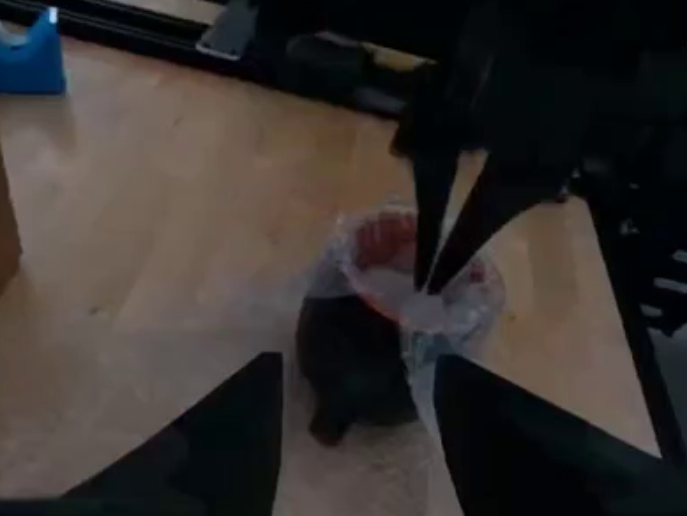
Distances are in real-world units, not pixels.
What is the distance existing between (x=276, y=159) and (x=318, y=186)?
51mm

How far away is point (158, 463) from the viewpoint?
61 mm

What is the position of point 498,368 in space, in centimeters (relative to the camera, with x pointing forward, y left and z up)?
(42.1, -11.2, -8.0)

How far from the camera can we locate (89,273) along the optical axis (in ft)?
1.288

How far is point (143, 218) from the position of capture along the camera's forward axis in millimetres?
444

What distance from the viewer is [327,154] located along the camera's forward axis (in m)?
0.567

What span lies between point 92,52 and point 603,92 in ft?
1.890

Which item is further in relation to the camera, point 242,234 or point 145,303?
point 242,234

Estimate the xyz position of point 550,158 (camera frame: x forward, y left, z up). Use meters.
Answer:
(0.197, -0.069, 0.033)

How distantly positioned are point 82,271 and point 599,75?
342mm

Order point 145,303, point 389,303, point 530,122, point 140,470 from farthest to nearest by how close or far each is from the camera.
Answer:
point 145,303 > point 389,303 > point 530,122 > point 140,470

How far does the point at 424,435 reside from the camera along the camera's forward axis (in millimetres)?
364

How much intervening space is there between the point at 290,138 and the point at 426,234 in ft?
1.077

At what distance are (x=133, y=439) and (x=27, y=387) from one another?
71 millimetres

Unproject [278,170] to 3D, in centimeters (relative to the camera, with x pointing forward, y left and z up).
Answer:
(52.9, 6.1, 8.0)

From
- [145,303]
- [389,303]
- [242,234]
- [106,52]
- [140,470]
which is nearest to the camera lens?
[140,470]

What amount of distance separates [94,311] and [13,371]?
0.064m

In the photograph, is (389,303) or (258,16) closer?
(389,303)

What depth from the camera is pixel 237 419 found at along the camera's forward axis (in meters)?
0.074

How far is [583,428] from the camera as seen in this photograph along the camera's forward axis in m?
0.076

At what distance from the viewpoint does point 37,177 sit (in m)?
0.449

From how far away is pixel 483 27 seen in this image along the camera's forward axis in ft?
0.730
